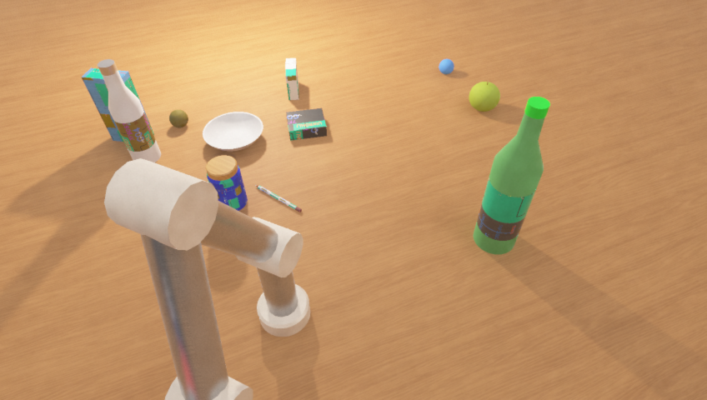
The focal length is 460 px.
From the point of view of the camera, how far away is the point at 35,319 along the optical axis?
0.759m

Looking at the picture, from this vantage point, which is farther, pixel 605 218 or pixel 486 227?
pixel 605 218

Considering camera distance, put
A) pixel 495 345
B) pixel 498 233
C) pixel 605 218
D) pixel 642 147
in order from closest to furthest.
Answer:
pixel 495 345
pixel 498 233
pixel 605 218
pixel 642 147

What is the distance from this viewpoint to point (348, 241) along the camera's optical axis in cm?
86.3

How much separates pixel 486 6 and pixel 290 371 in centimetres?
134.2

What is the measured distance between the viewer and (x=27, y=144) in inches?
42.08

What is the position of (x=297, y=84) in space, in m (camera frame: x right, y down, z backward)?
(-0.140, -0.287, -1.153)

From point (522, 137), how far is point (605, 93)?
2.181 ft

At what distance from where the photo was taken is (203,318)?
0.439 metres

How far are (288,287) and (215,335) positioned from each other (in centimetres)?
21.8

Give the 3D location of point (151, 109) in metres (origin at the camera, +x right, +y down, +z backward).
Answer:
(-0.505, -0.226, -1.157)

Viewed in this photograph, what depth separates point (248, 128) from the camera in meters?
1.088

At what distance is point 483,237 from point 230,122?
638 mm

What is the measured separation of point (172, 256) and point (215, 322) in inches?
3.69

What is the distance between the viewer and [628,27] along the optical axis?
1420mm

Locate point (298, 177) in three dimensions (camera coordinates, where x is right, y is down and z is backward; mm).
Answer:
(-117, -47, -982)

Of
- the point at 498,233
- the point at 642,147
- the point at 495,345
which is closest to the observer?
the point at 495,345

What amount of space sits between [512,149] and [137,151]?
2.477 feet

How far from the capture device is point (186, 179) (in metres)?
0.388

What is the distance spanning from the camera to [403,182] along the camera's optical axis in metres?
0.968

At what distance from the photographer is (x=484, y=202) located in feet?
2.581

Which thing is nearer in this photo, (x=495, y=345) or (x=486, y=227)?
(x=495, y=345)

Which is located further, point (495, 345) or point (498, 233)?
point (498, 233)
